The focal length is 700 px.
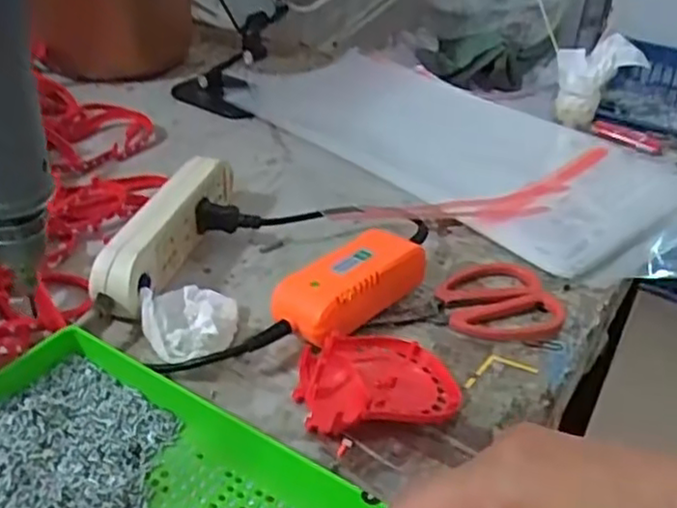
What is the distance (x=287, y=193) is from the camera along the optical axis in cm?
65.6

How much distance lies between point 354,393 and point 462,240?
218 mm

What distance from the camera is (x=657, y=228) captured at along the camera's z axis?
0.634 meters

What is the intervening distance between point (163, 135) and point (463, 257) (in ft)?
1.165

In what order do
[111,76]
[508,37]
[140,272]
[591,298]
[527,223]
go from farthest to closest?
[508,37] > [111,76] > [527,223] > [591,298] > [140,272]

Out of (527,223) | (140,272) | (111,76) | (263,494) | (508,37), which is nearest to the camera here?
(263,494)

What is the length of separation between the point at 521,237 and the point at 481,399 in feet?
0.619

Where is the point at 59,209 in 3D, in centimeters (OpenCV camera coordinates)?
(-23.3, -3.8, 58.8)

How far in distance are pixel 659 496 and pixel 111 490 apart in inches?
10.53

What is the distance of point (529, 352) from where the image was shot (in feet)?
1.601

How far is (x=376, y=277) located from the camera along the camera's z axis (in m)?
0.490

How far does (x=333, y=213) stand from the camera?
0.609 m

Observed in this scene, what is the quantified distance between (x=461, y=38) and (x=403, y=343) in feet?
6.652

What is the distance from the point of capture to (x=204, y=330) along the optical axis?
1.472 ft

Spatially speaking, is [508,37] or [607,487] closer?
[607,487]

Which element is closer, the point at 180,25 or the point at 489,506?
the point at 489,506

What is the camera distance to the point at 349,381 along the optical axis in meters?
0.445

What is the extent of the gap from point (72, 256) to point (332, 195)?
234 mm

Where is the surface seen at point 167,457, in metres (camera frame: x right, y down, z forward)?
(-0.094, 0.112, 0.387)

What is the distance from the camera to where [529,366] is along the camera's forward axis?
0.478 m

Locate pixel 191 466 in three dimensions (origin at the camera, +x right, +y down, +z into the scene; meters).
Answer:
(-0.080, 0.116, 0.383)

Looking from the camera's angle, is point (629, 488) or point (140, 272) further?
point (140, 272)

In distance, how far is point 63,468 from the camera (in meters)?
0.370
